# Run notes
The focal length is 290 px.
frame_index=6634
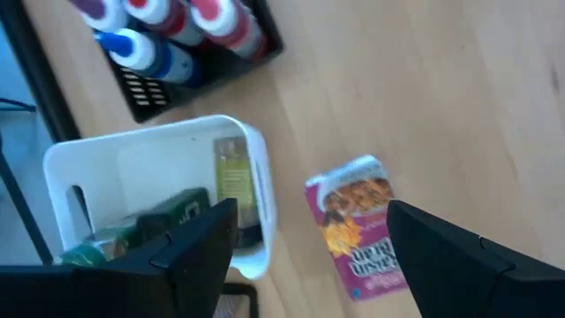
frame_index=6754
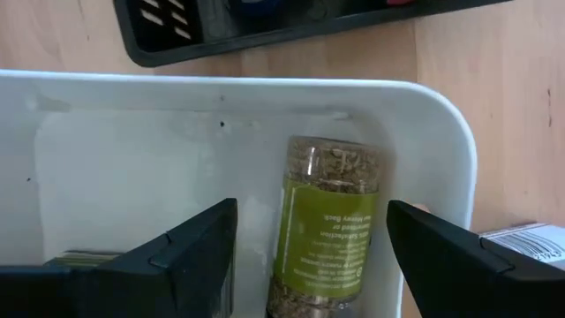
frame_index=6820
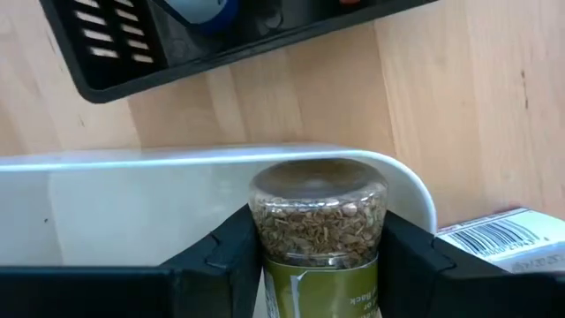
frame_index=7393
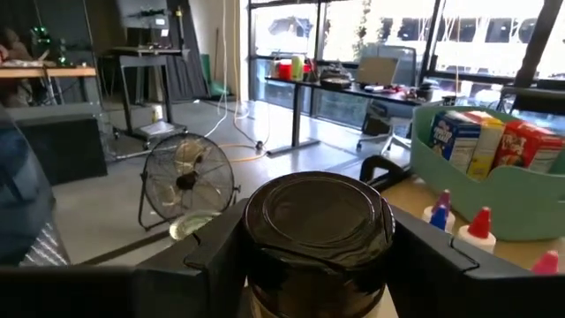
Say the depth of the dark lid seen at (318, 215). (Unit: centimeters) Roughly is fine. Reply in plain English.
About 9 cm from the camera.
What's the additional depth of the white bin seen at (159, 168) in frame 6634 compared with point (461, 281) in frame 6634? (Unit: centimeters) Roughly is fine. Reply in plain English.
26 cm behind.
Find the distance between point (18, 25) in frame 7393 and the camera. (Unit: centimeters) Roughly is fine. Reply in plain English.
231 cm from the camera.
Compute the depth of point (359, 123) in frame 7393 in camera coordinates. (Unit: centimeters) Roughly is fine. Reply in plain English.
Somewhere near 389 cm.
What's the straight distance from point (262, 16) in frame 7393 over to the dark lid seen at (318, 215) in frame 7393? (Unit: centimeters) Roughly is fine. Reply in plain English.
Looks like 497 cm.
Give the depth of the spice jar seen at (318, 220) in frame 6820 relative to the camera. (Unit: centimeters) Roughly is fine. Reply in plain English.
It's 7 cm away.
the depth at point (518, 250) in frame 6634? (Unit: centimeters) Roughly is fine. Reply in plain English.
It's about 28 cm away.
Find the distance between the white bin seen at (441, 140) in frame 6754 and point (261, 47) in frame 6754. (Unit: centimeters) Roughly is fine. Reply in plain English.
That's roughly 10 cm.
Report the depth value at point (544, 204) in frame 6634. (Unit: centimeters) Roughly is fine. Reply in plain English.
27 cm or so.
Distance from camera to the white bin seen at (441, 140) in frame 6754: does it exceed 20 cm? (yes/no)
No
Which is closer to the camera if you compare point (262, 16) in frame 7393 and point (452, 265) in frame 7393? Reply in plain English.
Point (452, 265) in frame 7393 is closest.
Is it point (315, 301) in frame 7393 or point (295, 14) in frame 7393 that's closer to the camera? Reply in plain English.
Point (315, 301) in frame 7393 is closer to the camera.
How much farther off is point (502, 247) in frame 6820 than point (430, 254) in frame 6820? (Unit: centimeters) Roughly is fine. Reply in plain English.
My estimate is 7 cm.
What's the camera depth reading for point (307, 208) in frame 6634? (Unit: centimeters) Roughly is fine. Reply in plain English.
31 cm or so.
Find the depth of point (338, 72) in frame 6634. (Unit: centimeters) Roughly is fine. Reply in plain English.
Somewhere near 28 cm.
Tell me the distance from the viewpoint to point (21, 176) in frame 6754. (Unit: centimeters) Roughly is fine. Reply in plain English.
Somewhere near 15 cm.
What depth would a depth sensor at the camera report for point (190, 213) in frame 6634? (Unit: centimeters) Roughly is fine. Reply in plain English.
Depth: 28 cm.
